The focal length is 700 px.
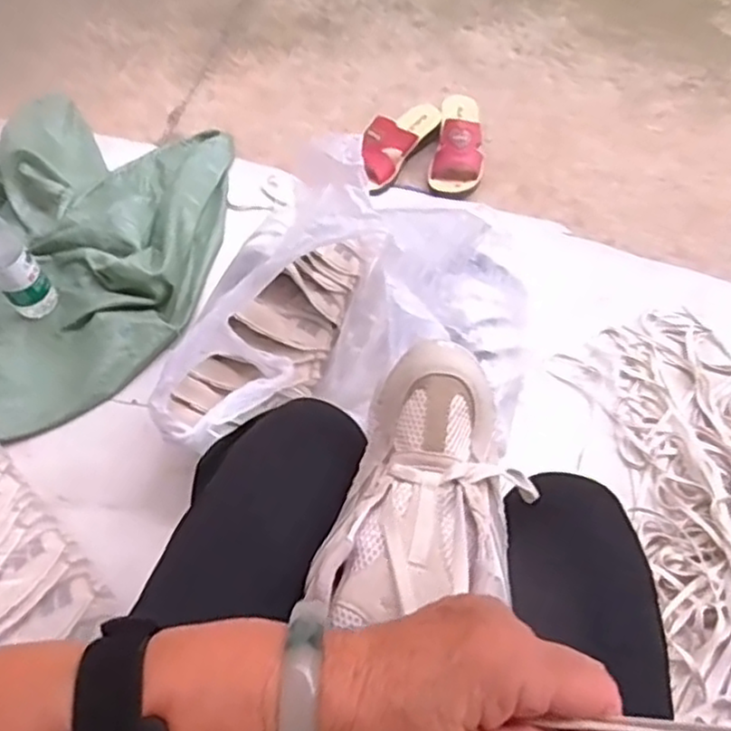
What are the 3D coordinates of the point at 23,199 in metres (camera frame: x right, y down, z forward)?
(-0.536, -0.260, 1.090)

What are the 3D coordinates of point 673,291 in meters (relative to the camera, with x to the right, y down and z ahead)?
(0.461, -0.110, 1.041)

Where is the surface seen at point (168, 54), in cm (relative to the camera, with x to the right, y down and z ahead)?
(-39.2, -61.9, 138.7)

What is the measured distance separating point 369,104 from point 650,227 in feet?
1.82

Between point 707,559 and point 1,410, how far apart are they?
91.4 centimetres

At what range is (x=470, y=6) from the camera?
1.48 m

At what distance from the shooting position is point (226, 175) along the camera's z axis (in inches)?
45.33

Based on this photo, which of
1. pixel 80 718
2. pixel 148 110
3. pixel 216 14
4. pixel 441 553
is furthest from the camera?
pixel 216 14

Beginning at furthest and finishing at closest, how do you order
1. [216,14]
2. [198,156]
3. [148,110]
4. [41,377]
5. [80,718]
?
[216,14] > [148,110] > [198,156] > [41,377] > [80,718]

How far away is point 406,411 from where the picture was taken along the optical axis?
0.44 metres

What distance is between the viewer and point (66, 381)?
37.88 inches

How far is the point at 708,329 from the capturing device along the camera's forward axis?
101.3 cm

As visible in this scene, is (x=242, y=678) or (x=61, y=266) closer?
(x=242, y=678)

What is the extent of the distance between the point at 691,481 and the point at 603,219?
1.557 feet

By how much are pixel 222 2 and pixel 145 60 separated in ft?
0.77

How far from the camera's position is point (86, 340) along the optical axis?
991 mm

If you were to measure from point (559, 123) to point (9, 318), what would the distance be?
1.00 meters

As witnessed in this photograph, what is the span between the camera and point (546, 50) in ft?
4.63

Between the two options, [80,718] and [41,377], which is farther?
[41,377]

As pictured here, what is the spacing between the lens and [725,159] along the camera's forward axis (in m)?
1.22

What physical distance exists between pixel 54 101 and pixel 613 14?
3.722 feet

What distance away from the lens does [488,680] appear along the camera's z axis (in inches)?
8.95

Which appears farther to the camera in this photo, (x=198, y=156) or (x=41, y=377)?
(x=198, y=156)
